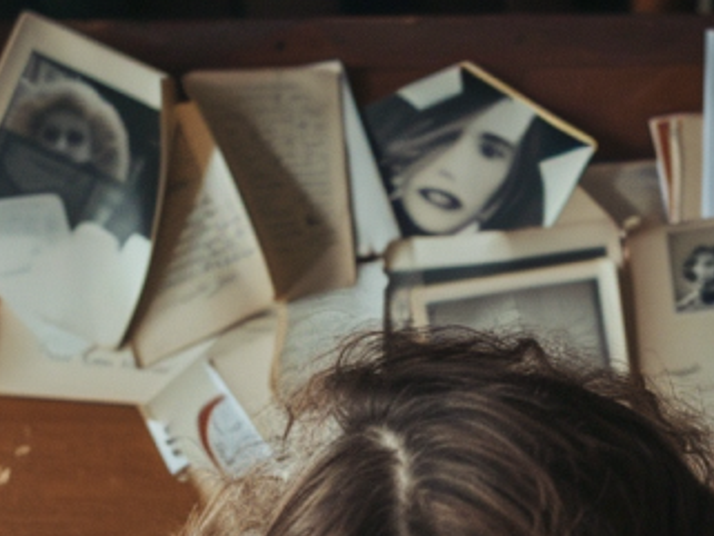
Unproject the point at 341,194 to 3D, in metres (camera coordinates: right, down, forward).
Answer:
(-0.01, -0.05, 1.00)

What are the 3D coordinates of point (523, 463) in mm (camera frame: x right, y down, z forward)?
(57, 67, 528)

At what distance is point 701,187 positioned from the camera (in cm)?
97

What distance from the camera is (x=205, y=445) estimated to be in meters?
0.96

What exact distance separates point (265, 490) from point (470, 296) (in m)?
0.29

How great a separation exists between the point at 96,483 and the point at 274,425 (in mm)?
113

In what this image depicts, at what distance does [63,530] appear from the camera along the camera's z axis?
95 centimetres

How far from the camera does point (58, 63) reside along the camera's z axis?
3.34ft

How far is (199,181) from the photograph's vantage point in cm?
100

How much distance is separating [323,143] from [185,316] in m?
0.14

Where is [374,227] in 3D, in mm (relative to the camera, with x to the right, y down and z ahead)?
(12, -25, 990)

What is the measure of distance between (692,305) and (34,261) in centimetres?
41

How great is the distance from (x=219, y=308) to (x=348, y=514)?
1.50 ft

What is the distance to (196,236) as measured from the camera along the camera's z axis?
991 millimetres

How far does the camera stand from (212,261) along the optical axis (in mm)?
985

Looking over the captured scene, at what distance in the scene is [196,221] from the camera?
0.99 meters

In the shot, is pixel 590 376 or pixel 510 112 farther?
pixel 510 112

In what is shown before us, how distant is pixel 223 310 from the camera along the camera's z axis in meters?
0.98

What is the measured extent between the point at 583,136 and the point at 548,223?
6 centimetres

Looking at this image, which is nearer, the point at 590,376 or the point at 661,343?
the point at 590,376
